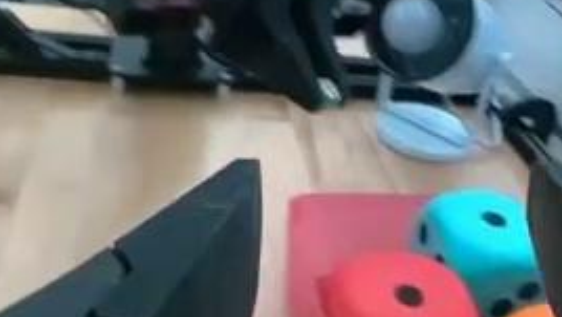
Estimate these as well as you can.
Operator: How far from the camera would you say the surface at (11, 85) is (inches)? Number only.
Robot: 26.8
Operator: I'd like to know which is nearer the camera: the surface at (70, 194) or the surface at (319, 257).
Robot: surface at (319, 257)
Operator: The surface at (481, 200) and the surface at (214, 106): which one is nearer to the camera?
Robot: surface at (481, 200)
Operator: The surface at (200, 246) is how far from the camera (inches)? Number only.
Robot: 3.0
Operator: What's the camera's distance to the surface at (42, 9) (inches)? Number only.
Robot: 32.9
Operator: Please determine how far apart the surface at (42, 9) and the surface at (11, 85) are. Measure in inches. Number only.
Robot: 7.5
